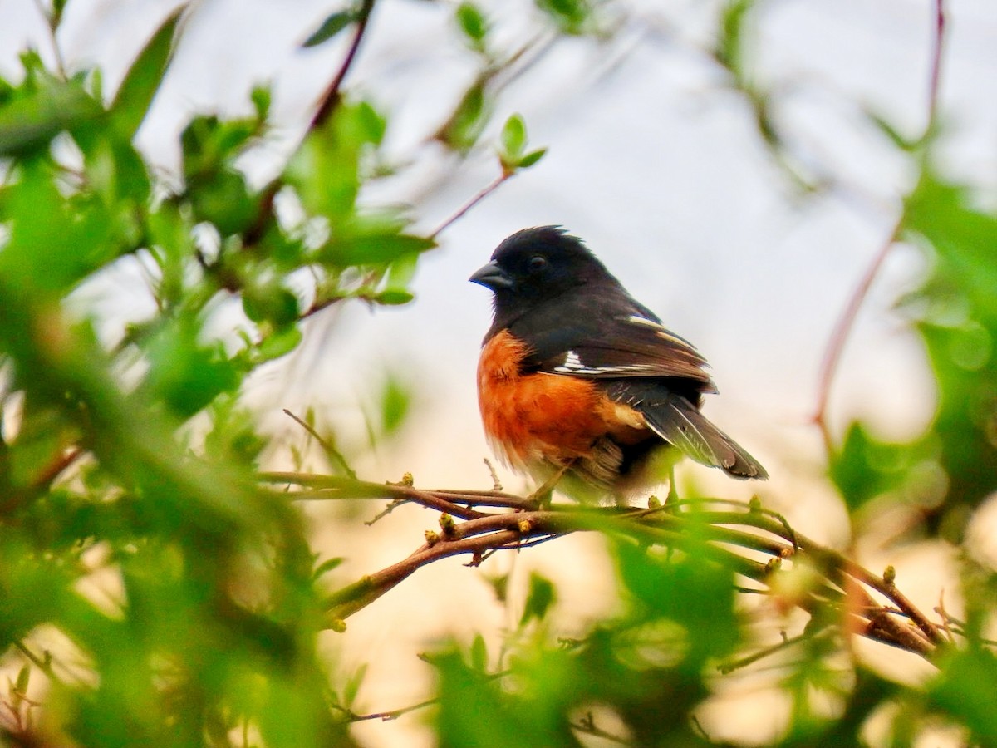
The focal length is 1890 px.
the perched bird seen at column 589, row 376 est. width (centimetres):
9.4
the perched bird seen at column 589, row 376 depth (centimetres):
84.3
